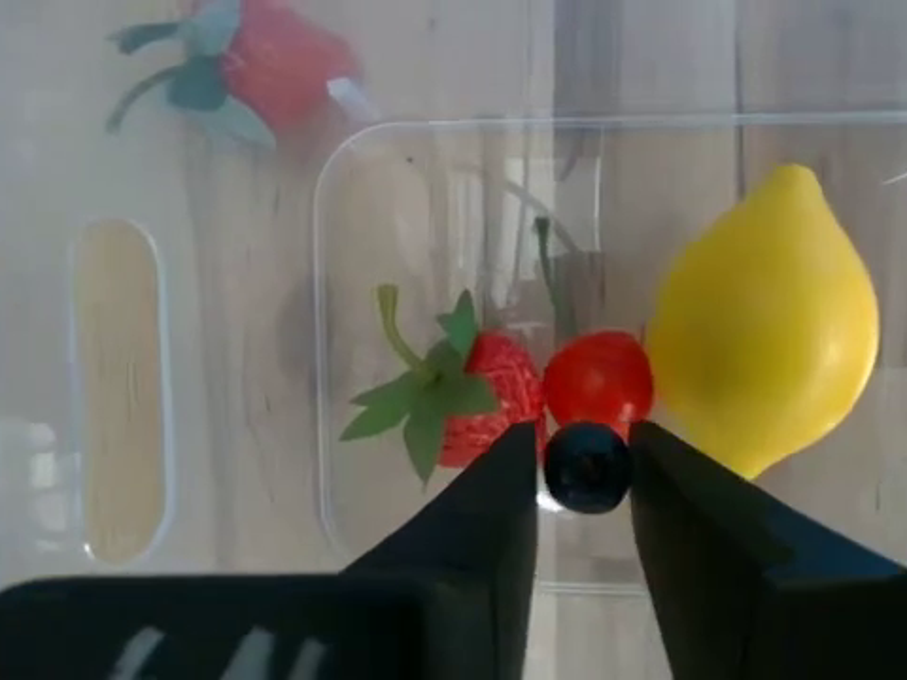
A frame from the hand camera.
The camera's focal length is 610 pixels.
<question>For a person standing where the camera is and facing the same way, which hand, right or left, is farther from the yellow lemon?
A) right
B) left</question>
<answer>B</answer>
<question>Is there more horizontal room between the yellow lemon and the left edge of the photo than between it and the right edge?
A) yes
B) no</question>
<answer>A</answer>
